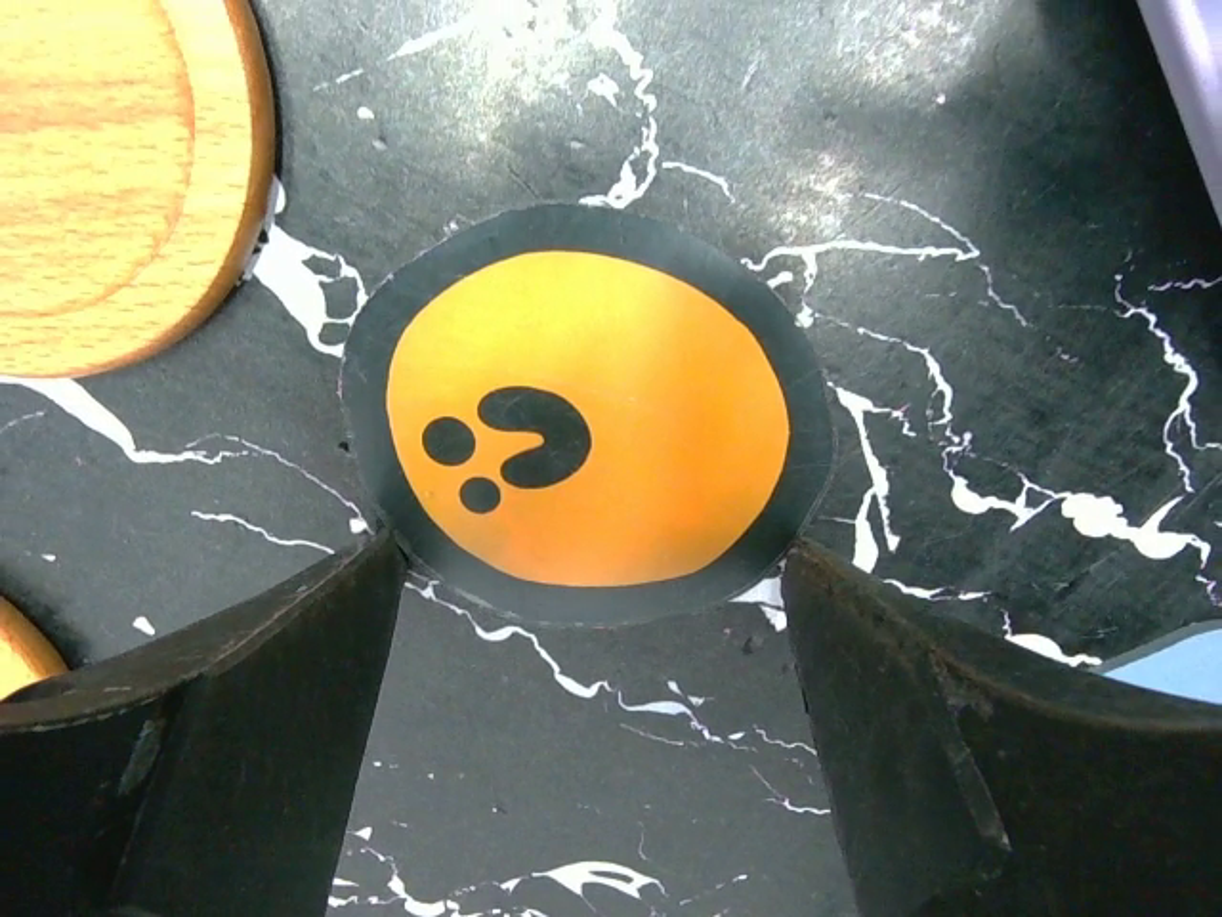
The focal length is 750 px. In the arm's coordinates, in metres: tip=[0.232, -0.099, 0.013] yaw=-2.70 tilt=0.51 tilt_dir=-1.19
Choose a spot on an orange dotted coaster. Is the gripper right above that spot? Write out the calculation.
Orange dotted coaster: at (587, 409)
Spot straight below the gripper: (587, 558)
Error right in the picture ≈ -0.001 m
Error up in the picture ≈ 0.031 m
Picture right, in the arm's axes = (cos(yaw), sin(yaw)) = (cos(-2.70), sin(-2.70)) = (-0.904, -0.427)
Picture up, in the arm's axes = (-sin(yaw), cos(yaw)) = (0.427, -0.904)
Move = error right × picture right + error up × picture up = -0.001 × (-0.904, -0.427) + 0.031 × (0.427, -0.904) = (0.014, -0.028) m
Target = tip + move = (0.232, -0.099) + (0.014, -0.028) = (0.246, -0.127) m
Distance to move = √(0.014² + (-0.028)²) = 0.031 m
Lined up (within 0.02 m)? 0.031 ≥ 0.02, so no
